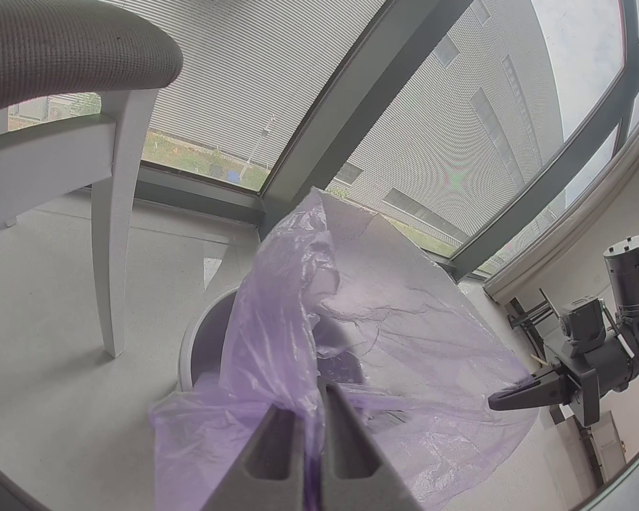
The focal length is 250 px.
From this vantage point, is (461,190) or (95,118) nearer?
(95,118)

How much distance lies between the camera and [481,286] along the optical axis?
210.1cm

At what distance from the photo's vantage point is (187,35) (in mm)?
376

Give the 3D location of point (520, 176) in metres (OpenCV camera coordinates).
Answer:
(1.188, -0.454, 1.199)

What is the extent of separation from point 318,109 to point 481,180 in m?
0.96

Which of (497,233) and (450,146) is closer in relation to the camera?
(450,146)

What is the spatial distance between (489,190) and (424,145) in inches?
26.17

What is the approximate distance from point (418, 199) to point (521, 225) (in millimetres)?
947

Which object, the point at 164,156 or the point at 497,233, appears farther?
the point at 497,233

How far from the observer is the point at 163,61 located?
0.298ft

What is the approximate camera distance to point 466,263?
161.8 centimetres

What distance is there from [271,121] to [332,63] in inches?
8.65

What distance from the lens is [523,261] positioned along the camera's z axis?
1.85 metres

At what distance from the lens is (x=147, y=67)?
0.274 ft

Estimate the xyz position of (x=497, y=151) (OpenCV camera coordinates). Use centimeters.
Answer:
(82.7, -47.4, 96.0)

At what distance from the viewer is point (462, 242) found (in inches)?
61.68

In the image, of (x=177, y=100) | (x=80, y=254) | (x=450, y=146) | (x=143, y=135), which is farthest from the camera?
(x=450, y=146)

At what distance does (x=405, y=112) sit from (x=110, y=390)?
968mm

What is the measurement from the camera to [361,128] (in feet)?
1.71

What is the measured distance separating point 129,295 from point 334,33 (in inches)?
28.75

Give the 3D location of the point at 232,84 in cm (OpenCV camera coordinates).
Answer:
(-20.2, -40.6, 49.6)

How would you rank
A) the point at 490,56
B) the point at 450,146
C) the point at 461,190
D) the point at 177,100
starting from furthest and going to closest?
the point at 461,190 > the point at 450,146 > the point at 490,56 > the point at 177,100

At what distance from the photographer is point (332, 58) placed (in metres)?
0.52
